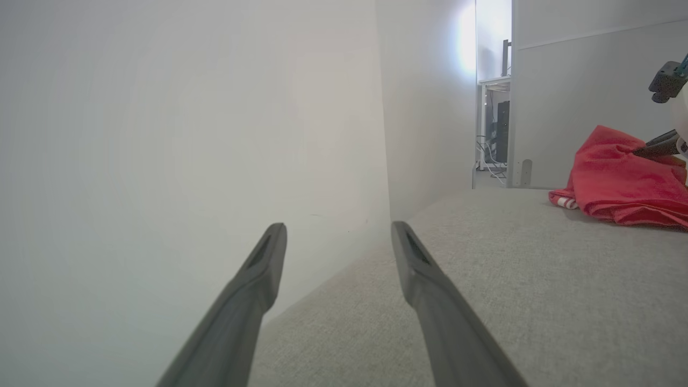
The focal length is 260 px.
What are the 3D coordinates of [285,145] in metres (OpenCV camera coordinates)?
(-0.076, -0.051, 0.363)

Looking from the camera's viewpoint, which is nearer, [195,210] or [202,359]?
[202,359]

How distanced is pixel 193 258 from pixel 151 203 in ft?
0.233

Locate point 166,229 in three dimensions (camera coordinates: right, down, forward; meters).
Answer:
(-0.168, 0.046, 0.252)

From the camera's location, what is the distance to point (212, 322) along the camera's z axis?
63 mm

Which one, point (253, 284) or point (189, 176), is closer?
point (253, 284)

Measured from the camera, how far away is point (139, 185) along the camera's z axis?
9.22 inches

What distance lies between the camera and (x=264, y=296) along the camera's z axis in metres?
0.080

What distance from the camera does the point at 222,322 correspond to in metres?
0.064

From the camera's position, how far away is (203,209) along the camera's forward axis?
0.279 meters

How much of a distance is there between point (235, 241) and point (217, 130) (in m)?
0.129

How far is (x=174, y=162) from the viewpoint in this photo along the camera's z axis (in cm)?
25.6

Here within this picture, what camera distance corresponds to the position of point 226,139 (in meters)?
0.297

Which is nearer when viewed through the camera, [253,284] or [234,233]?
[253,284]

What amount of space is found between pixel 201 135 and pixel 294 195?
0.148m

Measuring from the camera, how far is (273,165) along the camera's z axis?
34.9 cm

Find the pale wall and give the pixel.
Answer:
(160, 134)

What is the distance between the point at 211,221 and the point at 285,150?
5.26 inches
